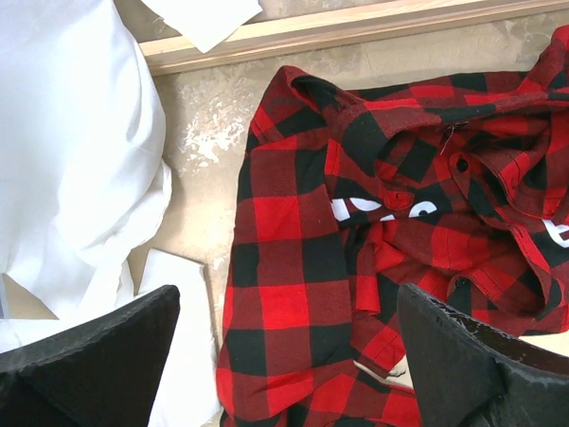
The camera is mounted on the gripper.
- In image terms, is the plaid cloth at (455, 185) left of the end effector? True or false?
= False.
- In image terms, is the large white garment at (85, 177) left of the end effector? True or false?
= True.
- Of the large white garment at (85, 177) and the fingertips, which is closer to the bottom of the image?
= The fingertips.
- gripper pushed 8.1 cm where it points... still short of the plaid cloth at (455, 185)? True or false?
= True.
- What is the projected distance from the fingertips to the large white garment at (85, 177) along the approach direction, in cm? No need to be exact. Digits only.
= 16
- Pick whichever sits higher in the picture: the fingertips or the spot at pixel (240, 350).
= The fingertips.
